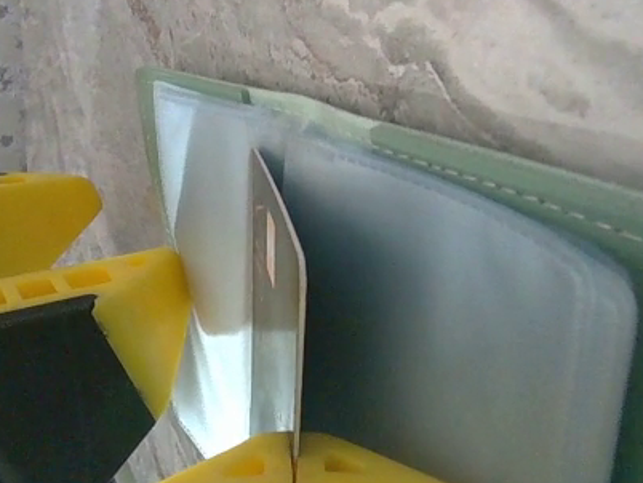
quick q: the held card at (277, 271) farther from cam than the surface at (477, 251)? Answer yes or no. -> Yes.
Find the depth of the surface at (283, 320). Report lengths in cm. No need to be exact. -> 10 cm.
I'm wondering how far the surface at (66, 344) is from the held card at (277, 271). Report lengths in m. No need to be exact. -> 0.06 m.
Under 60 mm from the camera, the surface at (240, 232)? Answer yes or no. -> No.
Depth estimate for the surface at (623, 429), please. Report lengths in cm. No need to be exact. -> 7 cm.
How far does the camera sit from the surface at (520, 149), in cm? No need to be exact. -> 8 cm.
